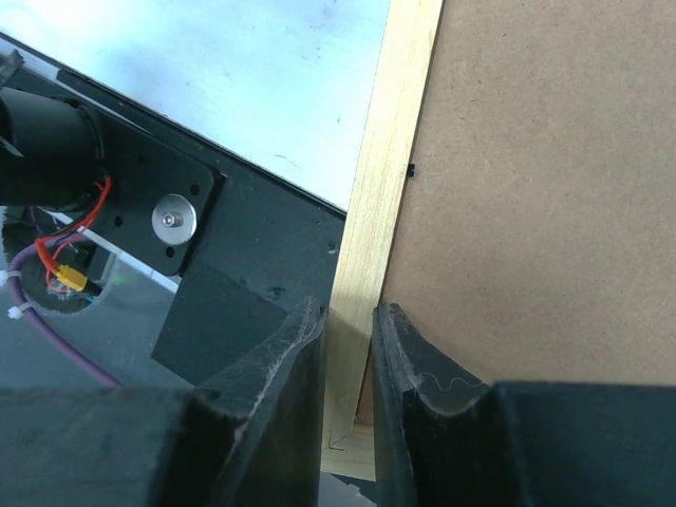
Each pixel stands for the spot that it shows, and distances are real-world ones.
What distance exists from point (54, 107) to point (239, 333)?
0.530 feet

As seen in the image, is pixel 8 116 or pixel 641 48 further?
pixel 8 116

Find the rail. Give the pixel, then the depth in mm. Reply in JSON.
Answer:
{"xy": [390, 148], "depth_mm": 146}

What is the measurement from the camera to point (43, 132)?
0.240 m

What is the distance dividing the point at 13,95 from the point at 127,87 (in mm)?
62

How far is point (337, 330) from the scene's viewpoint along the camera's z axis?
0.152 meters

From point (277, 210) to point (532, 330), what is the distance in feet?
0.500

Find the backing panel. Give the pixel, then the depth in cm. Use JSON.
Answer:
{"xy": [601, 190], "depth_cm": 15.2}

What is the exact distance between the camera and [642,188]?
0.495 feet

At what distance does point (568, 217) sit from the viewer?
15.3 centimetres

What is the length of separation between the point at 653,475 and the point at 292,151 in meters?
0.240

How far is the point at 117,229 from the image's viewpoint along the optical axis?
0.929ft

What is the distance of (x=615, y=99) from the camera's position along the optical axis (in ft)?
0.488

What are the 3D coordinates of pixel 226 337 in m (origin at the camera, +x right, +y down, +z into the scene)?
(-0.065, 0.049, 0.272)

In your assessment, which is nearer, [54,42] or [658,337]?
[658,337]

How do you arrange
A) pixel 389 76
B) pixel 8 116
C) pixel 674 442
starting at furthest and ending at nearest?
pixel 8 116
pixel 389 76
pixel 674 442

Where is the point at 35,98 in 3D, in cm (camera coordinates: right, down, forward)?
(-16.2, -8.3, 25.1)

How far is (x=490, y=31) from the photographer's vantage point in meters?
0.148

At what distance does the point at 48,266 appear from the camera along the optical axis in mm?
277
